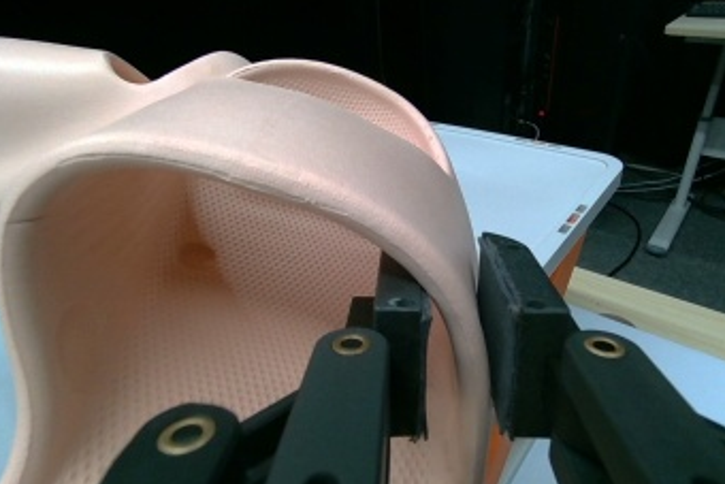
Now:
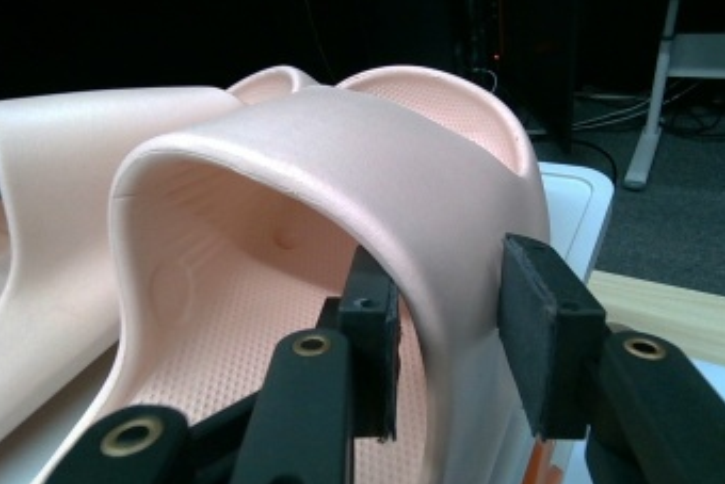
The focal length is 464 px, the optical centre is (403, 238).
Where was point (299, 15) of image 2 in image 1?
[370, 46]
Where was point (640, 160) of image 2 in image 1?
[665, 229]
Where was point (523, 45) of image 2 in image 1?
[568, 106]
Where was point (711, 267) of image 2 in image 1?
hidden
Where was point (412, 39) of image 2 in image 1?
[467, 83]
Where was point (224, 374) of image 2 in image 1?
hidden
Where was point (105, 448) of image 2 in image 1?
on the gripper
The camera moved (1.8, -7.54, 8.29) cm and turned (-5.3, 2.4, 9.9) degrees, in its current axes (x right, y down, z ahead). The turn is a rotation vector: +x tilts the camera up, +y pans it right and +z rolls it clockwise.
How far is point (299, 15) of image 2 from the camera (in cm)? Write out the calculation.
Match in image 1: (370, 46)
Lens distortion: small
Without the rotation = (370, 46) rotated by (5.3, -2.4, -9.9) degrees = (311, 3)
Shift in x = 311 - 299 = 12 px
Pixels from centre = 311 - 403 = -92 px
Depth = (focal length · move right - pixels from centre · move ahead) / shift = (464 · 1.8 - (-92) · 8.29) / 12 = (835.2 - (-762.68)) / 12 = 1597.88 / 12 = 133.2 cm
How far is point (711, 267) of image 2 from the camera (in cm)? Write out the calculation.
Match in image 1: hidden, so can't triangulate
Depth by eye ≈ 125.4 cm
